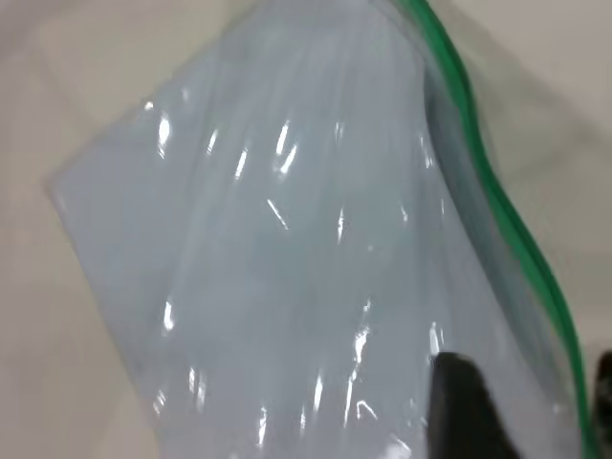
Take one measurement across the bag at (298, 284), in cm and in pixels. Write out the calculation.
Actual size ≈ 21.3 cm
Edge pixels: (122, 360), (505, 197)
Apparent size = √((505 − 122)² + (360 − 197)²) = 416 px
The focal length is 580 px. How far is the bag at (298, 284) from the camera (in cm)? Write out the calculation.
Distance from the camera = focal length × actual size / apparent size = 580 × 21.3 / 416 = 29.7 cm
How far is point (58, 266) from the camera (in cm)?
35.1
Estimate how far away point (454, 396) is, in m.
0.102
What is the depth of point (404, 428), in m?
0.250
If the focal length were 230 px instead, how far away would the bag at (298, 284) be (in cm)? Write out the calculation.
Distance from the camera = focal length × actual size / apparent size = 230 × 21.3 / 416 = 11.8 cm
